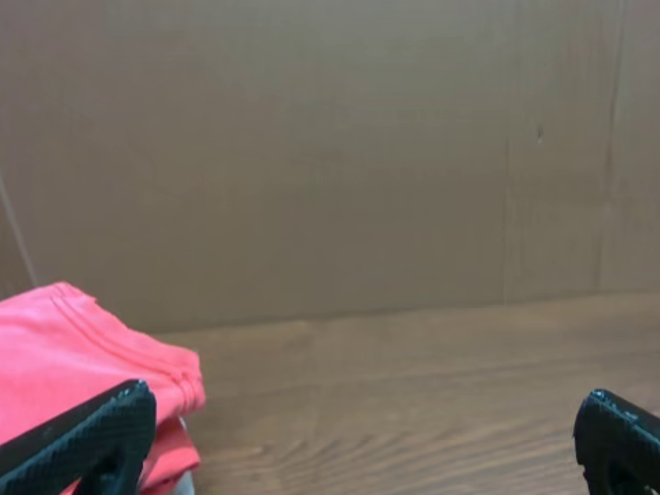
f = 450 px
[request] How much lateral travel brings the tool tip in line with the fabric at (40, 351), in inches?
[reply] 8.2 in to the left, roughly.
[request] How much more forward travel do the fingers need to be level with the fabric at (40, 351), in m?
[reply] Still 0.151 m.
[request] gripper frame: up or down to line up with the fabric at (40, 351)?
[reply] Go down.
